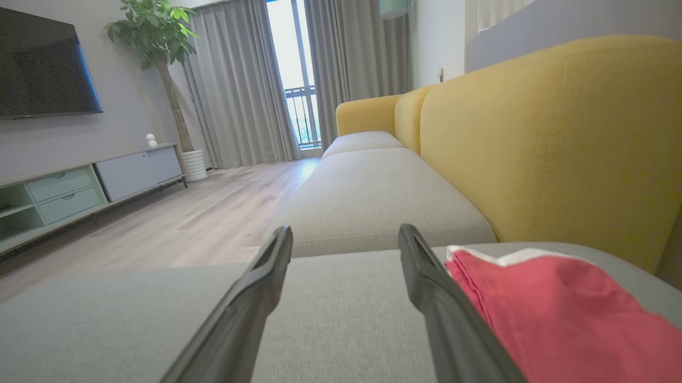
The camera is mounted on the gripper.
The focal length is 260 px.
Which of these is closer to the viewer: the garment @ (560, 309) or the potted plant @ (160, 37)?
Weighing the garment @ (560, 309) against the potted plant @ (160, 37) for camera distance, the nearer is the garment.
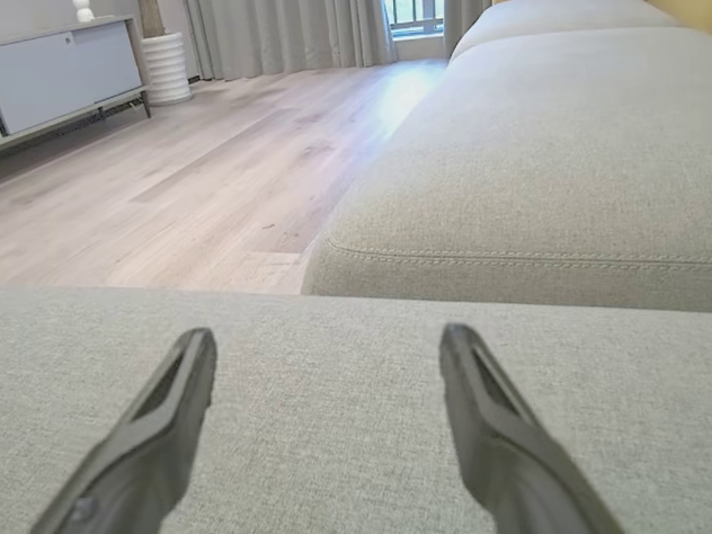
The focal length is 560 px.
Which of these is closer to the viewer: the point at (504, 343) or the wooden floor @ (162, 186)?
Weighing the point at (504, 343) against the wooden floor @ (162, 186) for camera distance, the nearer is the point at (504, 343).
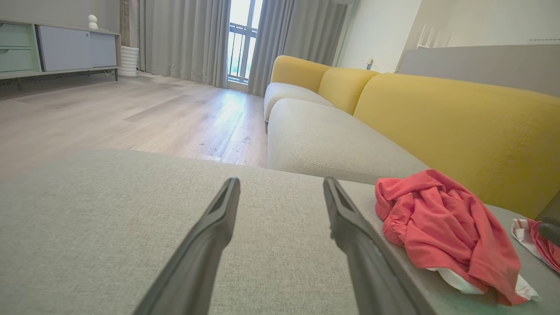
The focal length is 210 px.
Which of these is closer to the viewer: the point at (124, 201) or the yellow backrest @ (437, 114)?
Weighing the point at (124, 201) against the yellow backrest @ (437, 114) for camera distance, the nearer is the point at (124, 201).
